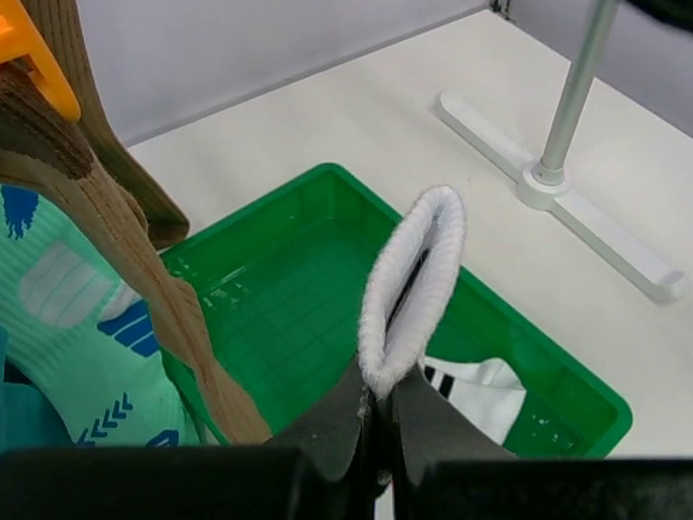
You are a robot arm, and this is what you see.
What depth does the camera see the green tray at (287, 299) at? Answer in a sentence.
The camera's distance to the green tray at (287, 299) comes out to 21.3in.

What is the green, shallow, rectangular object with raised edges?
A green plastic tray

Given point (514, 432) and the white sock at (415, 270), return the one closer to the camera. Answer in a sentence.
From the camera's viewpoint, the closer of point (514, 432) and the white sock at (415, 270) is the white sock at (415, 270).

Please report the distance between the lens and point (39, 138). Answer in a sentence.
The z-distance from the camera to point (39, 138) is 5.2in.

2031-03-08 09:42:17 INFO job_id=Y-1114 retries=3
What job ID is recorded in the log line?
The job ID in the log line is Y-1114.

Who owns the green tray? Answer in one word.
Unknown

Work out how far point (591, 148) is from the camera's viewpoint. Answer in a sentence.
The distance between the lens and point (591, 148) is 26.3in.

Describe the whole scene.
A dark gripper holds a piece of white, ribbed fabric above a green tray on a white table. Another white piece with black stripes lies in the tray, while brown and mint-green patterned fabrics hang on the left. A pale stand with a pole and a long flat foot is on the right.

